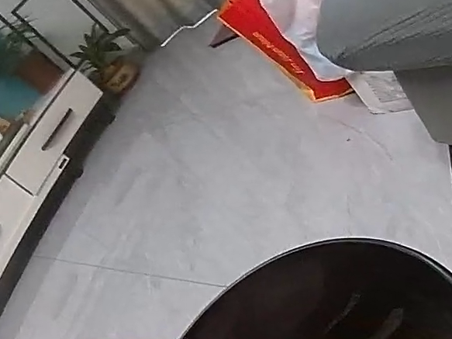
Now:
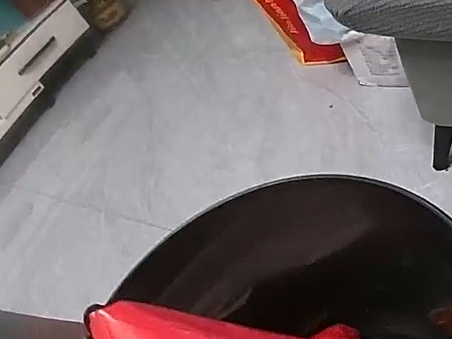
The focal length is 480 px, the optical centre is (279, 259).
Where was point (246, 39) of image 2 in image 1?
[258, 84]
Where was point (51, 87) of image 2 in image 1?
[77, 157]
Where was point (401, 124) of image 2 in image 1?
[418, 148]
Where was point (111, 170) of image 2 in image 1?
[148, 233]
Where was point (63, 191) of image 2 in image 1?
[105, 260]
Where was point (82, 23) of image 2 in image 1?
[96, 91]
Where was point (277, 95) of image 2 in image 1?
[295, 136]
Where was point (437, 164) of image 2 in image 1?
out of view
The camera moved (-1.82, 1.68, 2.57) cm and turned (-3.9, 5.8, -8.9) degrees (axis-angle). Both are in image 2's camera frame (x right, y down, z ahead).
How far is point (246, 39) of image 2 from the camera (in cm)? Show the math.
In image 1: (258, 84)
Lens distortion: too large to triangulate
Depth ~ 135.6 cm
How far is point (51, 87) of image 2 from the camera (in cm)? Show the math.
In image 1: (77, 157)
Lens distortion: too large to triangulate
Depth ~ 192.6 cm
